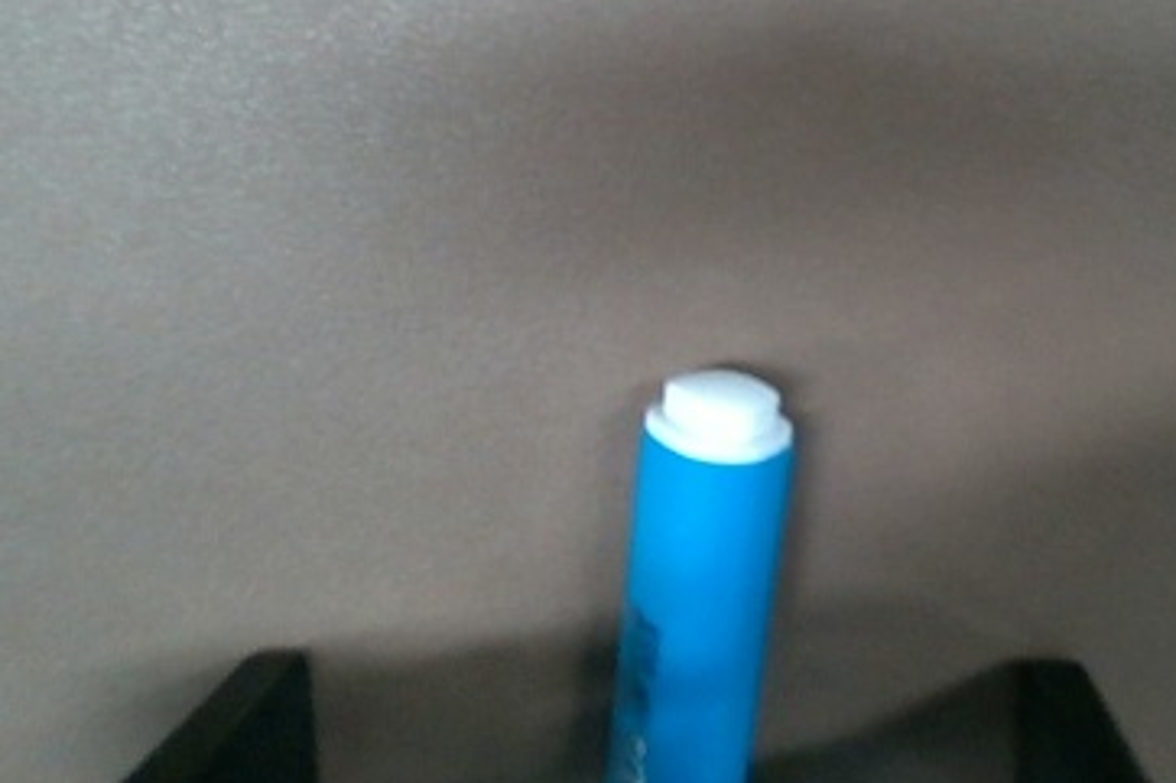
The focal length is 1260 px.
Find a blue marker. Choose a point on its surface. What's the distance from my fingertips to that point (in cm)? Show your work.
Where the fingertips would meet: pixel (679, 693), depth: about 16.4 cm
Blue marker: pixel (693, 755), depth: about 13.4 cm
Ahead = object depth - fingertip depth = 13.4 - 16.4 = -3.0 cm
Right of the fingertips: about 0.3 cm
Down from the fingertips: about -0.4 cm
Distance = sqrt(ahead^2 + right^2 + down^2) = sqrt((-3.0)^2 + 0.3^2 + (-0.4)^2) = 3.0 cm
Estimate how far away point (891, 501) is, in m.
0.141
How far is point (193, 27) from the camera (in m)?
0.131
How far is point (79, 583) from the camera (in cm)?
14.2
